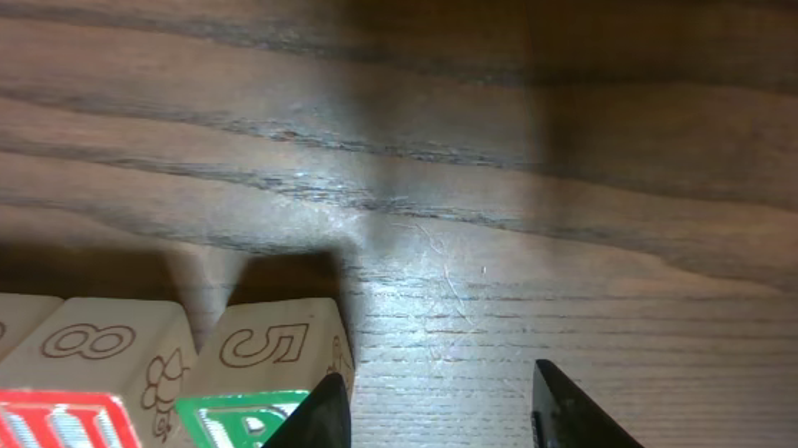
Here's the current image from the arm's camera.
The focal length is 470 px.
Is the cube at x=277, y=345 found on the right side of the jaws from the camera's view?
no

